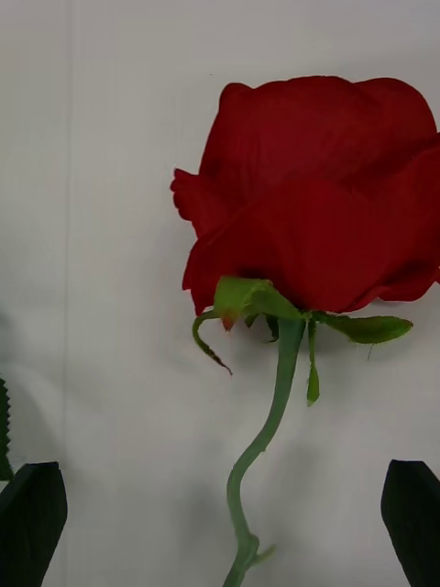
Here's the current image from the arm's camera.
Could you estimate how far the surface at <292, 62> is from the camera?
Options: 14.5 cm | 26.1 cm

14.5 cm

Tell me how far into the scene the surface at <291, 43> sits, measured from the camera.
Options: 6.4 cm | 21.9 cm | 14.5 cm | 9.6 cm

14.5 cm

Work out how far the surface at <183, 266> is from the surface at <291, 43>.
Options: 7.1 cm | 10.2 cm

10.2 cm

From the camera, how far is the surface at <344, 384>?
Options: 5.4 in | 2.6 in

5.4 in

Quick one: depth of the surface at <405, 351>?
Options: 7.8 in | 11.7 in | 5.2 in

5.2 in

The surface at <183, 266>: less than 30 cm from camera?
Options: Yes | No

Yes

